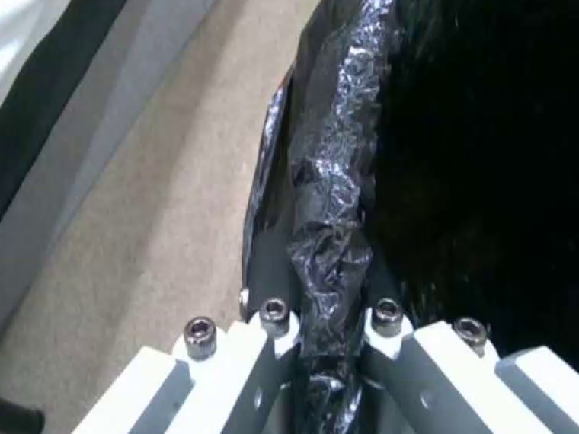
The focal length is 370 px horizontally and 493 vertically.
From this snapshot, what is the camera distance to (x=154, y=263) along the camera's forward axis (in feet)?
1.746

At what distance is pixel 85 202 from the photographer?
0.579m

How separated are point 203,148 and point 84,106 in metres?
0.178

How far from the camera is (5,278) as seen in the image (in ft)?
1.602

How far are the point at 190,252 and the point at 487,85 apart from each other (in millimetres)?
432

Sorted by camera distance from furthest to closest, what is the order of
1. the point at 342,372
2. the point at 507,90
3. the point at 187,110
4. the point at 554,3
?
the point at 187,110 → the point at 507,90 → the point at 554,3 → the point at 342,372

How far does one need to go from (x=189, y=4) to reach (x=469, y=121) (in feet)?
2.007

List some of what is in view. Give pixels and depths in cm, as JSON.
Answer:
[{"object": "crinkly black bag", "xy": [337, 192], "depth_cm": 10.9}]

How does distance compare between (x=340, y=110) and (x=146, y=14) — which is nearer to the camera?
(x=340, y=110)

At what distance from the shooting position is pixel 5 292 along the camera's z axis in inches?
19.43

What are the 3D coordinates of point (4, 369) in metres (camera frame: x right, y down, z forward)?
(-0.380, 0.153, 0.481)

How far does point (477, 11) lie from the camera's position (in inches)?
6.40

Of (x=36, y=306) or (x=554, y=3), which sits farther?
(x=36, y=306)

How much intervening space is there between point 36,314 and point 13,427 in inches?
4.93

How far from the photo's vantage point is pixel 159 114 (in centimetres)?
64.5

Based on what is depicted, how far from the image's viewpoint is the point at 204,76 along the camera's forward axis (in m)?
0.676

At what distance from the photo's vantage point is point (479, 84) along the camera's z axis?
187mm

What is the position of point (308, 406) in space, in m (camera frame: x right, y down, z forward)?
(0.005, 0.035, 0.093)
